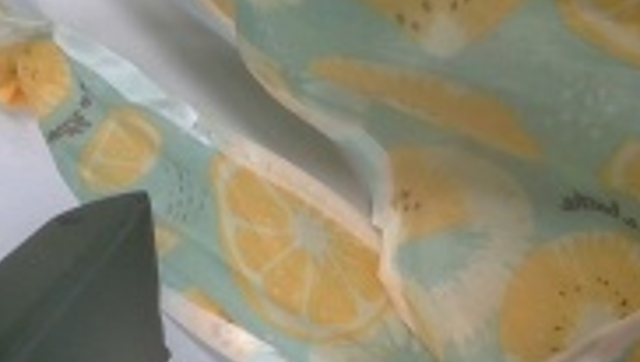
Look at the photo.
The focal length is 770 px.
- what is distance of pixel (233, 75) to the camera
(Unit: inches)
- around 8.1 in
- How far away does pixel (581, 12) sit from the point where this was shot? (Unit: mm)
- around 120 mm
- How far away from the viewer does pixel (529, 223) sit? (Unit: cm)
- around 15.8 cm
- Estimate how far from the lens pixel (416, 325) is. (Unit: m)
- around 0.160 m
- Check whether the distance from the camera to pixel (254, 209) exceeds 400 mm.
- no
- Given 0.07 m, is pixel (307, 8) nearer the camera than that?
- no
